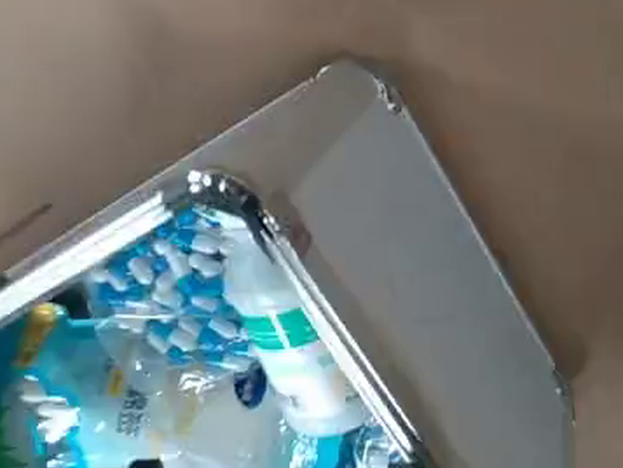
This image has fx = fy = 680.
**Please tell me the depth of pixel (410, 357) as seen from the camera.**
15.7 centimetres

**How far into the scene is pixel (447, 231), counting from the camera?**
21.3 centimetres

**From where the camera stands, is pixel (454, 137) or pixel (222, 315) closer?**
Pixel (454, 137)

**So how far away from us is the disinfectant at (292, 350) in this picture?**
22.7 centimetres

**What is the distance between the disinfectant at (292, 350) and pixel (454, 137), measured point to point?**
9.2 centimetres

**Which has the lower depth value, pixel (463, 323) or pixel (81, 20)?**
Pixel (463, 323)

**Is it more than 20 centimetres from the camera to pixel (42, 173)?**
Yes

